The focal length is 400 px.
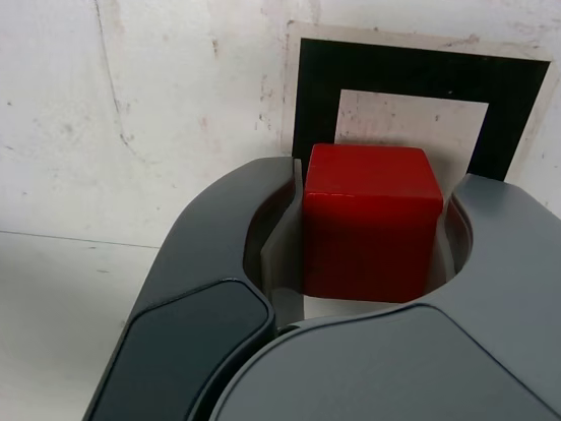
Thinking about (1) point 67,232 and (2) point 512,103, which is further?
(1) point 67,232

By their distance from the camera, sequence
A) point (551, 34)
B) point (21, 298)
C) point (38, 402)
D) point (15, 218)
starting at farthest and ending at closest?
point (38, 402), point (21, 298), point (15, 218), point (551, 34)

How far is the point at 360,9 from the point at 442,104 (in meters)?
0.05

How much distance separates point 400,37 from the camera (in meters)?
0.15

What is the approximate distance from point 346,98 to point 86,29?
108 mm

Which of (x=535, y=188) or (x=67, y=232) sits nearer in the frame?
(x=535, y=188)

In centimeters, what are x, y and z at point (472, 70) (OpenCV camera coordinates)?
(7.6, -5.6, 15.5)

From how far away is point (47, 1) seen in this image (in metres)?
0.15

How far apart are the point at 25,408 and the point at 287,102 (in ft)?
1.05

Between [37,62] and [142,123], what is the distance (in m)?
0.05

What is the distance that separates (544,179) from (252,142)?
13.4 cm

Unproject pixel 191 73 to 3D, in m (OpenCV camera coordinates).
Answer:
(-0.037, -0.057, 0.165)

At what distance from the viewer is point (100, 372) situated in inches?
11.08

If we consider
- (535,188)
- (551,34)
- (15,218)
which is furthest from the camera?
(15,218)

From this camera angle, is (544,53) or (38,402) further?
(38,402)

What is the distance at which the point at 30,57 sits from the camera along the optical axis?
16.6 cm

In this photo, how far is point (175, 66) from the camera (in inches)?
6.45

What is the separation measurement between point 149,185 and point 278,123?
0.07 meters

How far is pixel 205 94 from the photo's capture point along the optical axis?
0.555 feet

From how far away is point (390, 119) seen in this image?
0.17 meters

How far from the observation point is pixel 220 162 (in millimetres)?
186

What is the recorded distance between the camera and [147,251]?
0.715ft

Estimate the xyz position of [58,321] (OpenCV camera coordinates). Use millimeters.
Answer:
(-142, 71, 255)
